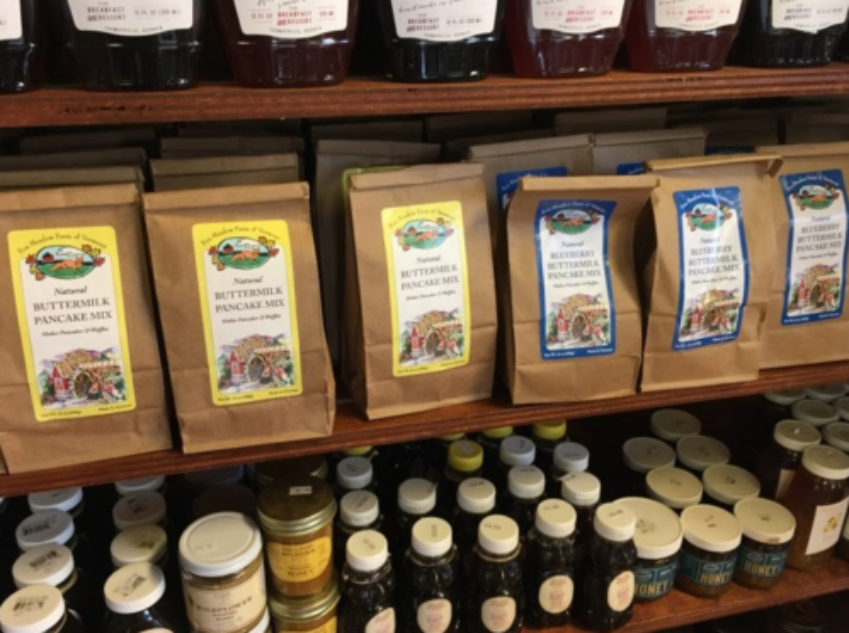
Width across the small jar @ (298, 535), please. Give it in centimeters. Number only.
6.1
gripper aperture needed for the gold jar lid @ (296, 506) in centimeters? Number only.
6.8
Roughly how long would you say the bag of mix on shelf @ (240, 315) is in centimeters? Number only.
20.8
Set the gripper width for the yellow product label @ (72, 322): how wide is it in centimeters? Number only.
8.2
